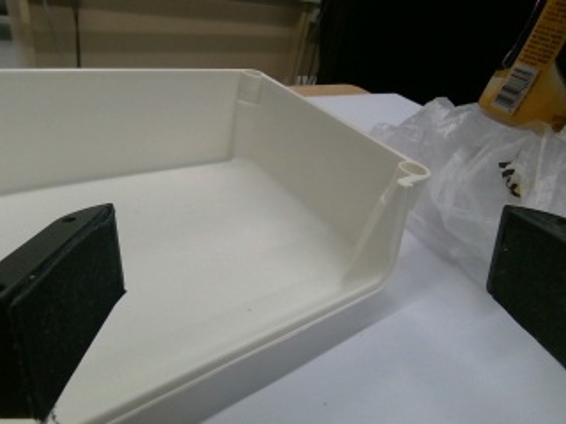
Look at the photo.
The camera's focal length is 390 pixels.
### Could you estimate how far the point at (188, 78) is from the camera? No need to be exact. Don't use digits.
Thirty centimetres

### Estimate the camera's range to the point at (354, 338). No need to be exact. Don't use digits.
Twenty-two centimetres

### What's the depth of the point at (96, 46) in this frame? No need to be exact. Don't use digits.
One hundred thirty-six centimetres

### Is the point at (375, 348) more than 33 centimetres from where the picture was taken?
No

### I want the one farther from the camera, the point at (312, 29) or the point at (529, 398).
The point at (312, 29)

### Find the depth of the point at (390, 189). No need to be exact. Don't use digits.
Twenty-three centimetres

